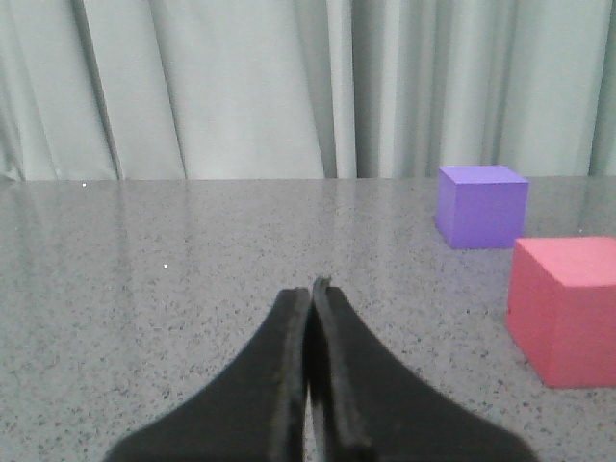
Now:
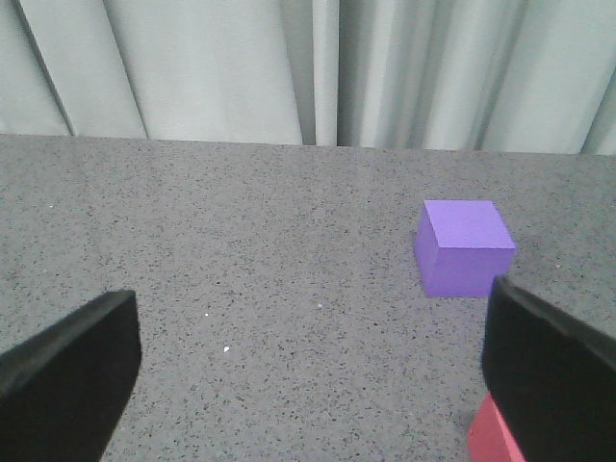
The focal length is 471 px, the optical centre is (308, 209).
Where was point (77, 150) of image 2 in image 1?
[123, 185]
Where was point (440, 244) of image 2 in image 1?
[456, 181]
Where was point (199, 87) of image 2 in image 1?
[234, 127]
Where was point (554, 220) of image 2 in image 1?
[571, 207]
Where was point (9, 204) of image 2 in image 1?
[59, 212]
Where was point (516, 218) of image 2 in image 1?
[533, 207]
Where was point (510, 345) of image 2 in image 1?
on the gripper
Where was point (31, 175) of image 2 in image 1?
[80, 198]
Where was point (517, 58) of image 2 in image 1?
[511, 94]
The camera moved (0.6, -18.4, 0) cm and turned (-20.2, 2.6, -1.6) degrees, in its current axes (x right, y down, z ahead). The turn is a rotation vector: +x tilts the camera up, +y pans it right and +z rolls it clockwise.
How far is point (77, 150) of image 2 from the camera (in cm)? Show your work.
Same point in image 1: (123, 185)
Lens distortion: small
With the camera's turn undone = (123, 185) rotated by (20.2, -2.6, 1.6) degrees = (83, -1)
Disparity in y = -1 - 150 = -151 px
Pixels from centre = -1 - 209 = -210 px
Depth = (focal length · move down - pixels from centre · move ahead) / disparity = (471 · (-18.4) - (-210) · 0) / (-151) = (-8666.4 - 0) / (-151) = -8666.4 / (-151) = 57.4 cm
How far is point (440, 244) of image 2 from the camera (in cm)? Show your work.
Same point in image 1: (456, 181)
Lens distortion: small
With the camera's turn undone = (456, 181) rotated by (20.2, -2.6, 1.6) degrees = (448, 9)
Disparity in y = 9 - 244 = -235 px
Pixels from centre = 9 - 209 = -200 px
Depth = (focal length · move down - pixels from centre · move ahead) / disparity = (471 · (-18.4) - (-200) · 0) / (-235) = (-8666.4 - 0) / (-235) = -8666.4 / (-235) = 36.9 cm
